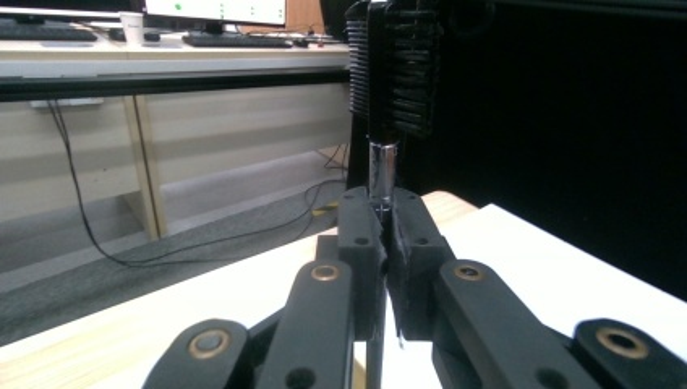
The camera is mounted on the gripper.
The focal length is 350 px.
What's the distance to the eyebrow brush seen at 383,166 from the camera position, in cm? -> 9.1 centimetres
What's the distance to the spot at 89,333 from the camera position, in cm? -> 33.3 centimetres
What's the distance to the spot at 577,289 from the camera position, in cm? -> 43.7 centimetres
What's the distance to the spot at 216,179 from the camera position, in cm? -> 171.6 centimetres
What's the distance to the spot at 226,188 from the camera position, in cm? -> 172.5 centimetres
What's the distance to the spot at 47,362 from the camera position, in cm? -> 30.4 centimetres
